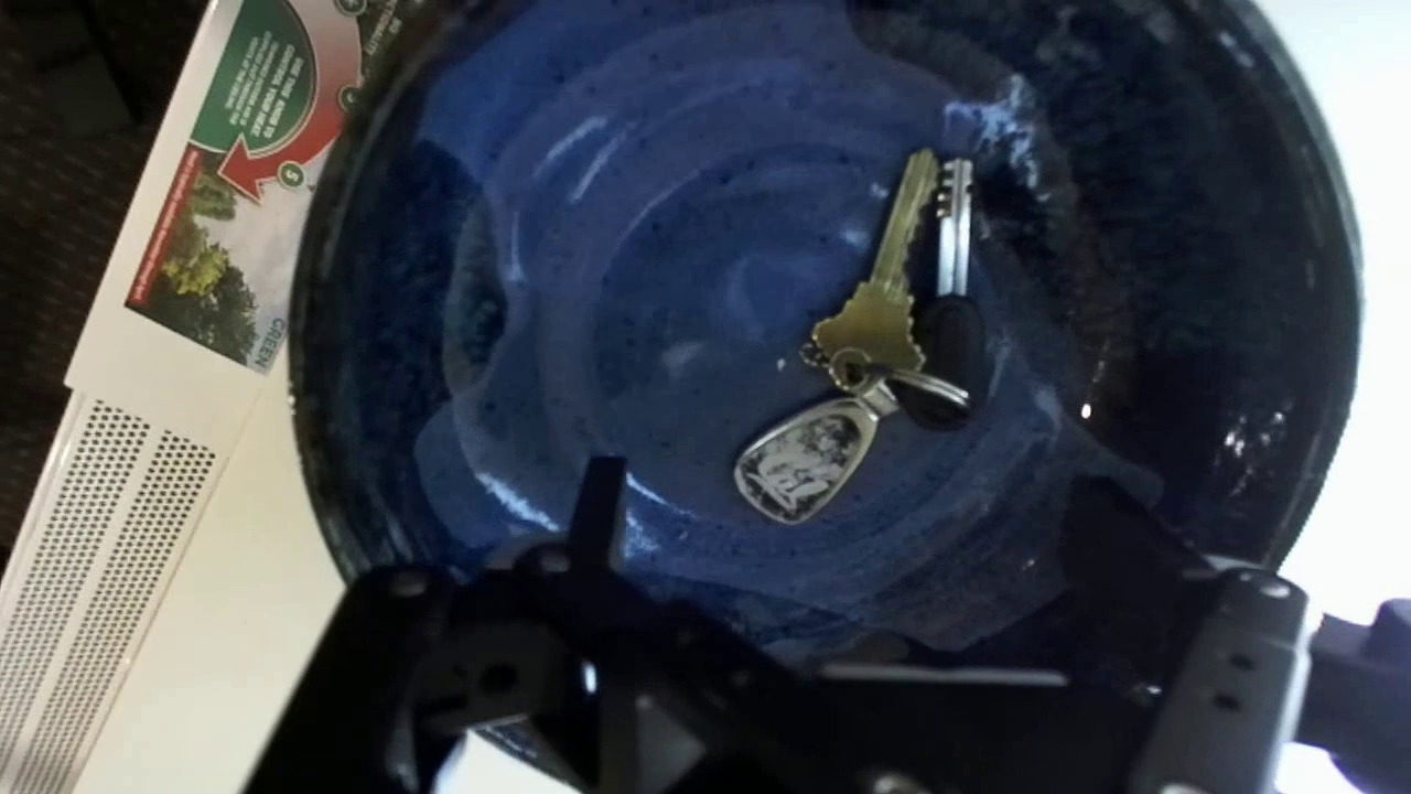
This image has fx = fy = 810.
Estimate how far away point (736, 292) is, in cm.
18.8
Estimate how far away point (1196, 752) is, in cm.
7.6
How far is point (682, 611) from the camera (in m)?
0.10
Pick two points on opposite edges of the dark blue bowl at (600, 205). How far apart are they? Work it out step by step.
Physical span ≈ 17.8 cm
Edges: (293, 330), (1356, 330)
Apparent span = 1356 - 293 = 1063 px
